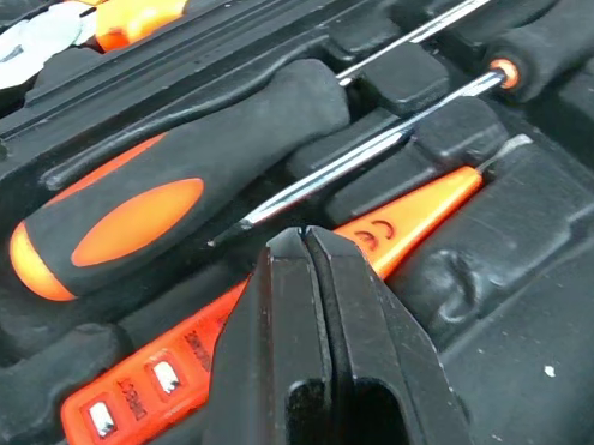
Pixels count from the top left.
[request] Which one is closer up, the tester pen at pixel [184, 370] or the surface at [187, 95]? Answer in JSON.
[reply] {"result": "tester pen at pixel [184, 370]"}
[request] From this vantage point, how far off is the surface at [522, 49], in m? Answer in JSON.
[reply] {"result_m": 0.131}
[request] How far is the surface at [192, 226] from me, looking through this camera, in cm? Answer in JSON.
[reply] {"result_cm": 11.3}
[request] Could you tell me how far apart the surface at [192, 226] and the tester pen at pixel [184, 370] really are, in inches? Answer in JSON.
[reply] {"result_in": 1.4}
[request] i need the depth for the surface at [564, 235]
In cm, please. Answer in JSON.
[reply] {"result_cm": 10.5}
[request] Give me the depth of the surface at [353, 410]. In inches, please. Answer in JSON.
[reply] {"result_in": 2.4}
